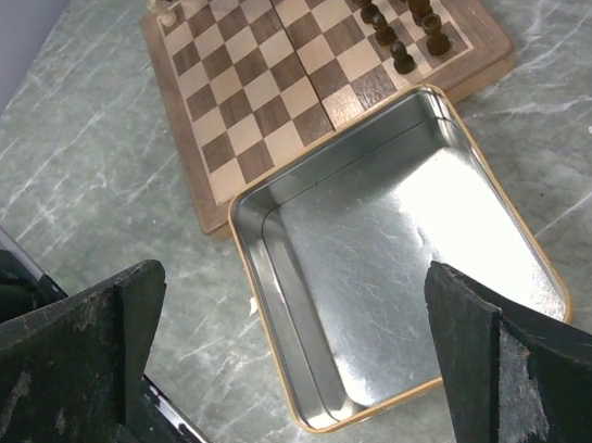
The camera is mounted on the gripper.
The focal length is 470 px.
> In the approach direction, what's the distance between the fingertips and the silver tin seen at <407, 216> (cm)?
Approximately 14.8 cm.
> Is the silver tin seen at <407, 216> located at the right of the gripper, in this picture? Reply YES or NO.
YES.
